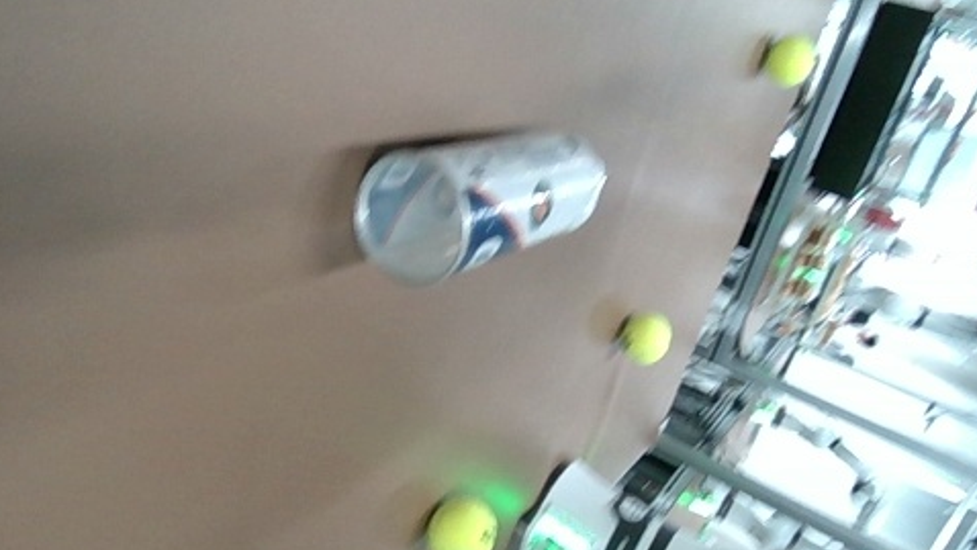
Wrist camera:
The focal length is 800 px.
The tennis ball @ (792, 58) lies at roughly 114 centimetres from the camera.
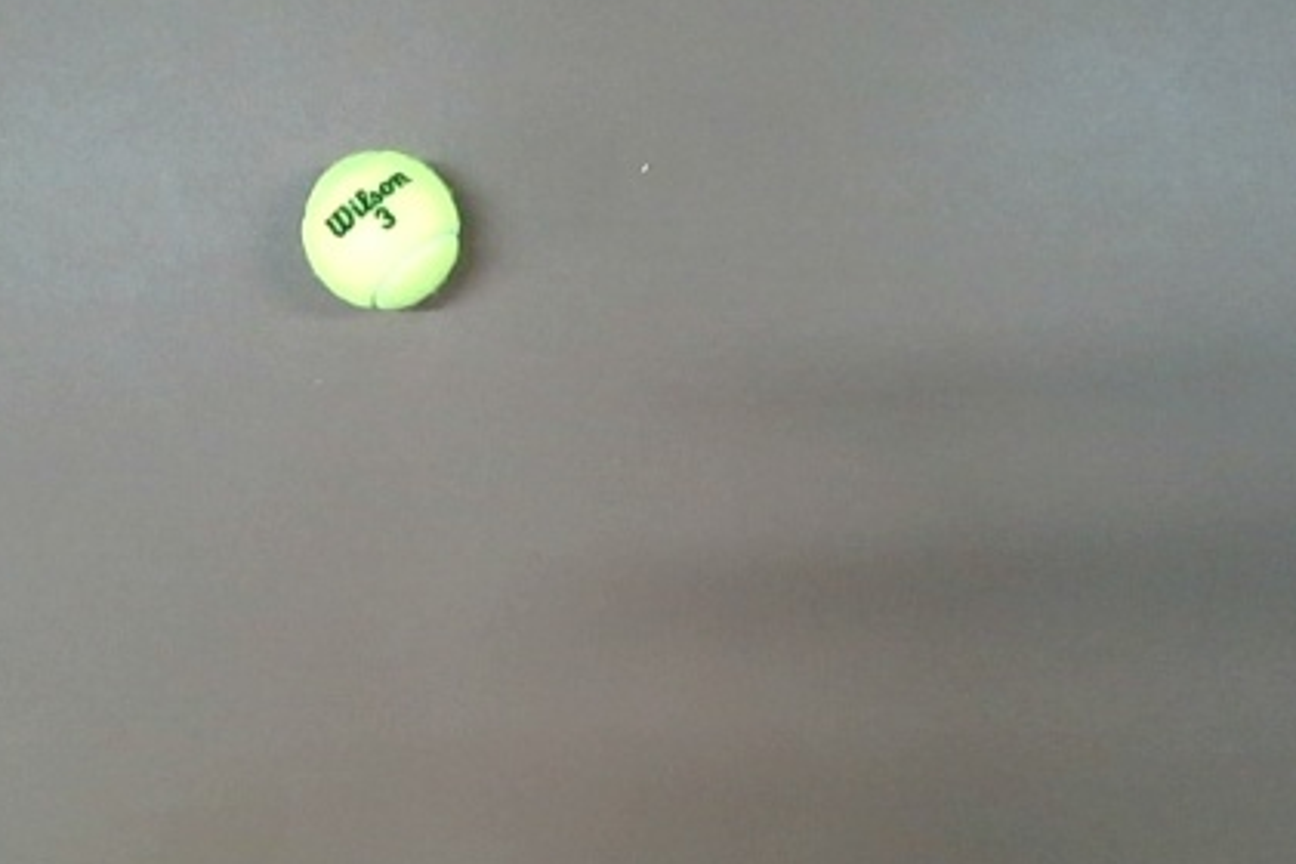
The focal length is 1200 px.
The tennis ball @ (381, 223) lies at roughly 50 centimetres from the camera.
